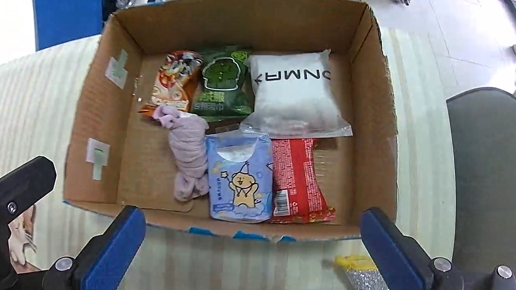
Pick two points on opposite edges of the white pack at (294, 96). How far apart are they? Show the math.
Physical size ≈ 10.0 cm
Edge pixels: (291, 54), (297, 137)
Size in the image = sqrt((297 - 291)^2 + (137 - 54)^2) = 83 px
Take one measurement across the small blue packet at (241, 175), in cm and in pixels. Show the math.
Physical size ≈ 7.1 cm
Edge pixels: (208, 178), (272, 174)
Size in the image = sqrt((272 - 208)^2 + (178 - 174)^2) = 64 px
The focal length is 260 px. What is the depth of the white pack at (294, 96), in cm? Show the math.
Distance = focal length * physical size / size in the image = 260 * 10.0 / 83 = 31.3 cm
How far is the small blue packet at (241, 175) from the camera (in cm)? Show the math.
Distance = focal length * physical size / size in the image = 260 * 7.1 / 64 = 28.8 cm
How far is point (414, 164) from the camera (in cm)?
31.3
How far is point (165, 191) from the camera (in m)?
0.322
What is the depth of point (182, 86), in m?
0.334
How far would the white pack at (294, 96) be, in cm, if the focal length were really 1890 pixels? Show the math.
Distance = focal length * physical size / size in the image = 1890 * 10.0 / 83 = 227.7 cm
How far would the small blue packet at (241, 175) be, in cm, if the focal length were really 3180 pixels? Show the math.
Distance = focal length * physical size / size in the image = 3180 * 7.1 / 64 = 352.8 cm
